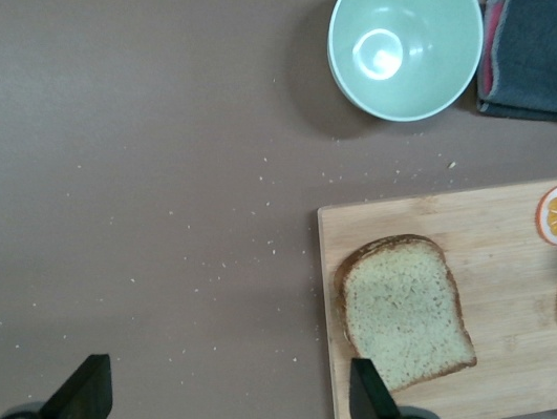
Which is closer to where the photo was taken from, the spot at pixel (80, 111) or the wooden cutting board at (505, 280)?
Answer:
The spot at pixel (80, 111).
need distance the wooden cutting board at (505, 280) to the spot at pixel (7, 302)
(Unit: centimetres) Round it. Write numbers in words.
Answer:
Forty-six centimetres.
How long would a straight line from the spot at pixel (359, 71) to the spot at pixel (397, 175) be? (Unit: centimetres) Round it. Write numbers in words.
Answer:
Ten centimetres.
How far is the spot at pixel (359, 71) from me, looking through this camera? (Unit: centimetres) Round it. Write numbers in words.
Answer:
Thirty-five centimetres.
